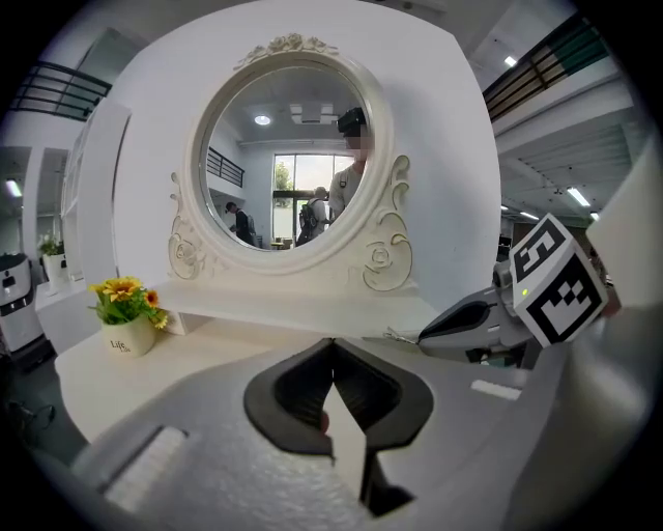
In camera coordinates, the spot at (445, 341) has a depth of 0.134 meters.
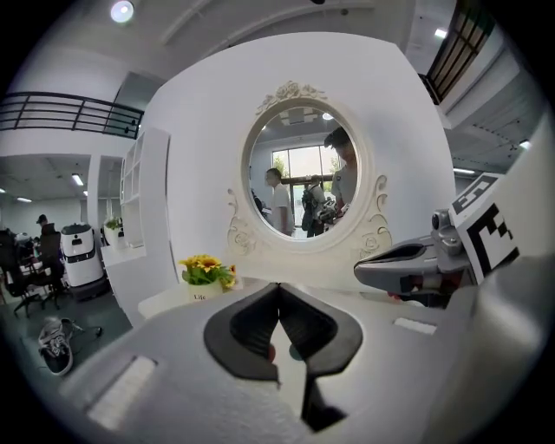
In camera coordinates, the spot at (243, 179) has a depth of 0.533 meters.
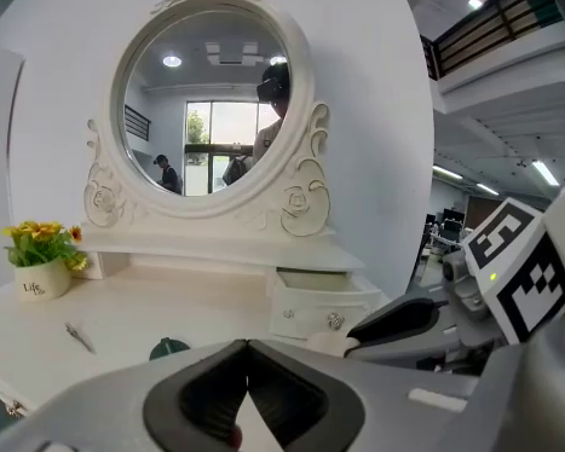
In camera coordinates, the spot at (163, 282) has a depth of 0.333 meters.
